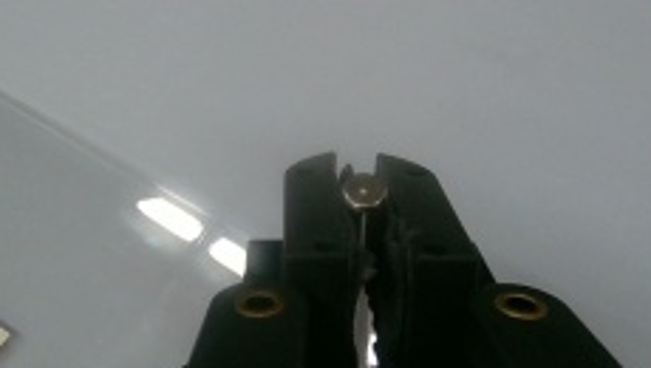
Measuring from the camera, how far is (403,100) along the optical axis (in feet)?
0.612

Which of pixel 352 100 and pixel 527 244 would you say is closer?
pixel 527 244

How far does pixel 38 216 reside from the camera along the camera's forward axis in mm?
170

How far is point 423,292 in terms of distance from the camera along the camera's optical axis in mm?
77

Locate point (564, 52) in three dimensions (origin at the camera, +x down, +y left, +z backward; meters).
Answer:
(-0.041, -0.074, -0.193)

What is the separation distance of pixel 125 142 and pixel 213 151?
0.028 metres

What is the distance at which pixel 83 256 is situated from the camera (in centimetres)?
16.1

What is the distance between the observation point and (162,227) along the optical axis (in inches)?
6.47

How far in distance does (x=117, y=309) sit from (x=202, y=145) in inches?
2.16

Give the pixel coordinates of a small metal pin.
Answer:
(363, 191)

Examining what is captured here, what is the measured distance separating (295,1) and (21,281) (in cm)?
13.0

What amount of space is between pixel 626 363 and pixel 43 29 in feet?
0.695

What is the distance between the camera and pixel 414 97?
0.612ft

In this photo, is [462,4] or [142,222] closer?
[142,222]

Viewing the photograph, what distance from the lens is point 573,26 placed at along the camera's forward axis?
7.87 inches

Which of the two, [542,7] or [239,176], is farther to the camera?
[542,7]

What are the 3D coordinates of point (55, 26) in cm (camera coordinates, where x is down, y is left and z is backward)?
(-5.8, 10.0, -22.1)

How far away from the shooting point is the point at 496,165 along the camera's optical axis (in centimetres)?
16.9
